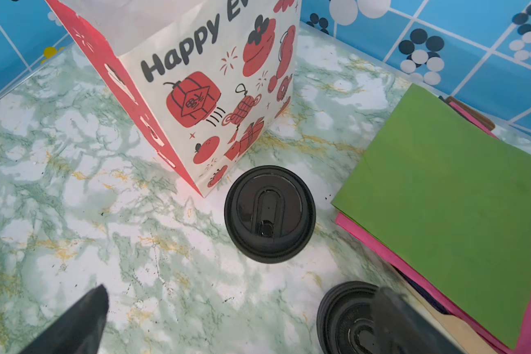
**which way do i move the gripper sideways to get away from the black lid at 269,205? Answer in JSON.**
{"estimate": "left"}

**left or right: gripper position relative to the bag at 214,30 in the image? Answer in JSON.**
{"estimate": "right"}

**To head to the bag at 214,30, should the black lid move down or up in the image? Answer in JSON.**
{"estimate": "up"}

